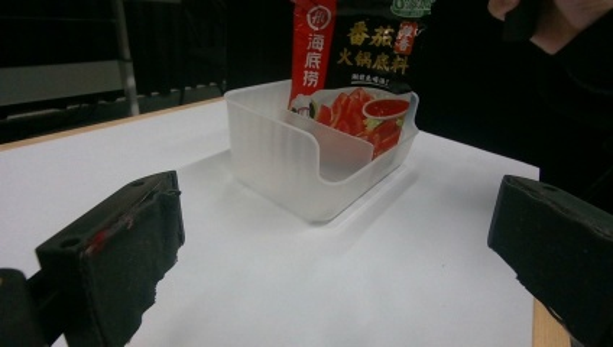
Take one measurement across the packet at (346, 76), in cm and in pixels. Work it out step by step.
Actual size ~ 13.1 cm
Edge pixels: (292, 74), (408, 79)
Apparent size = sqrt((408 - 292)**2 + (79 - 74)**2) = 116 px
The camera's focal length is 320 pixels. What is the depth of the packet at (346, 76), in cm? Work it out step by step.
Depth = focal length * actual size / apparent size = 320 * 13.1 / 116 = 36.1 cm
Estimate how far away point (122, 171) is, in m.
0.338
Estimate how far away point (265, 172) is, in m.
0.307
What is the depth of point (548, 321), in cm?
23.6
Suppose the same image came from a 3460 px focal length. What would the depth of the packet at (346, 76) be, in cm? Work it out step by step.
Depth = focal length * actual size / apparent size = 3460 * 13.1 / 116 = 390.7 cm
